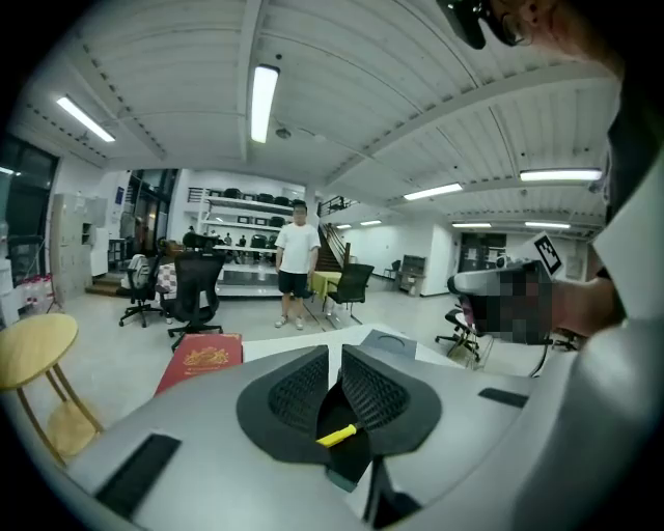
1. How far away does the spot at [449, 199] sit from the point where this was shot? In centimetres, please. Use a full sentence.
In camera coordinates, the spot at [449, 199] has a depth of 330cm.
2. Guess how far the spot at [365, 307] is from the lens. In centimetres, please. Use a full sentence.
From the viewpoint of this photo, the spot at [365, 307] is 324cm away.
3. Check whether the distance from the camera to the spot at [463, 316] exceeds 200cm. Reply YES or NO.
NO
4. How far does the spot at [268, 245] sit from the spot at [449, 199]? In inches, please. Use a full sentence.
As the crow flies, the spot at [449, 199] to the spot at [268, 245] is 175in.
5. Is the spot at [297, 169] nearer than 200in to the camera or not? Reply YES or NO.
YES
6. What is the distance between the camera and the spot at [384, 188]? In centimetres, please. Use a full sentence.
The z-distance from the camera to the spot at [384, 188] is 364cm.
